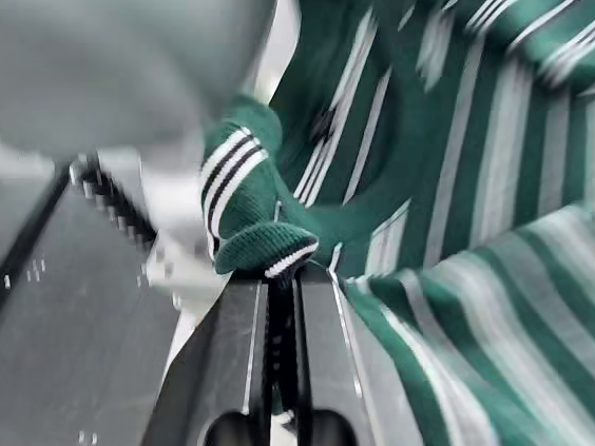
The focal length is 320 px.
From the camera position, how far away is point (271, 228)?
75 millimetres

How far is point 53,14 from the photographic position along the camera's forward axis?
11.6 centimetres

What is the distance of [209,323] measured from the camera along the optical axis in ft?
0.208

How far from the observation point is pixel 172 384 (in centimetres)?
5.6

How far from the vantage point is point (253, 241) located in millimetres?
75

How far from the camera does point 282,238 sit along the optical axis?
75 mm

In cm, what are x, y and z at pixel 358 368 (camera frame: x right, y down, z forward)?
(1.1, 2.7, 5.8)

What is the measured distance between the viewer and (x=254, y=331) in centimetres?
6.2

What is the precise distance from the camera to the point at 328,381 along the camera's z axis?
0.181 ft

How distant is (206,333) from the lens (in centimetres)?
6.2
